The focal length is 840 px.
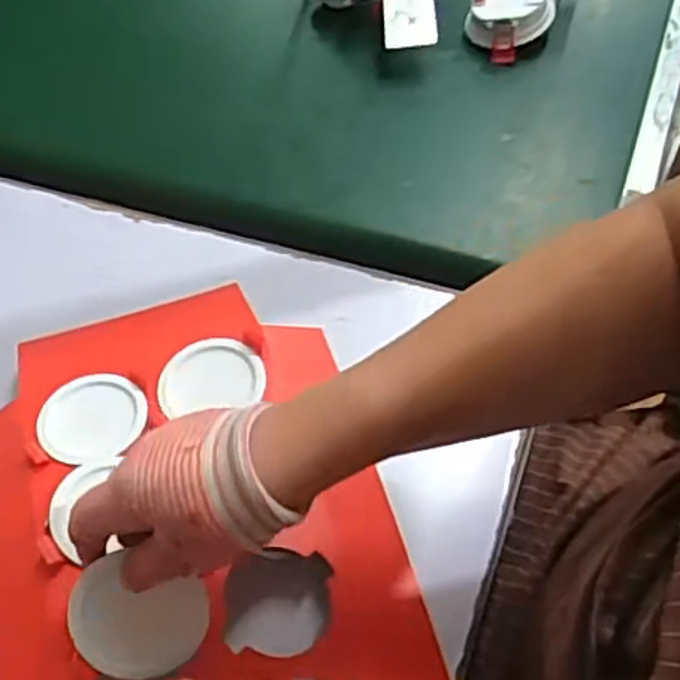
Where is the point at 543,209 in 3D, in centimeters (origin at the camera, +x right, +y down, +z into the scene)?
(15.3, -9.7, 66.6)

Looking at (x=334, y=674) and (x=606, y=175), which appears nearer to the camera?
(x=334, y=674)

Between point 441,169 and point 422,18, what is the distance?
14.3 cm

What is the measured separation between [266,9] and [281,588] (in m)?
0.536

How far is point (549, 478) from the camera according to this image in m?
0.599

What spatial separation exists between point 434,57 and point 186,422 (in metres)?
0.456

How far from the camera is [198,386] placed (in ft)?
1.805

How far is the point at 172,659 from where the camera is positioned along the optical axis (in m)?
0.429

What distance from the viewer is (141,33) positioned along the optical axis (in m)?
0.771

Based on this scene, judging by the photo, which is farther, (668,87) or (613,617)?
(668,87)

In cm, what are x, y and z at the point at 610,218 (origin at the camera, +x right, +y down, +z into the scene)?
(12.1, -5.4, 40.0)

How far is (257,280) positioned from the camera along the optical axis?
645mm

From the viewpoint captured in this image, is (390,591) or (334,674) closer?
(334,674)

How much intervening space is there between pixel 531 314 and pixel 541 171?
331mm

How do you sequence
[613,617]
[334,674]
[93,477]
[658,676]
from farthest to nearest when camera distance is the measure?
[93,477], [334,674], [613,617], [658,676]

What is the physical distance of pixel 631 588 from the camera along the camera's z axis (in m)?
0.397

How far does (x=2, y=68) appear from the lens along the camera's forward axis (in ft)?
2.491

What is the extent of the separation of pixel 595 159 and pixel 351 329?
0.241 m

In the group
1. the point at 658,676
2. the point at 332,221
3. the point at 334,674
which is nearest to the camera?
the point at 658,676

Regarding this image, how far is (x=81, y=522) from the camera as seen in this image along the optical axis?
1.341 feet

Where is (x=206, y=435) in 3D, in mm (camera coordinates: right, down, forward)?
(-64, 46, 399)

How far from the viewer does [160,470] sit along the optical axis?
1.268 ft

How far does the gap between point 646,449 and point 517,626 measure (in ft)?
0.530
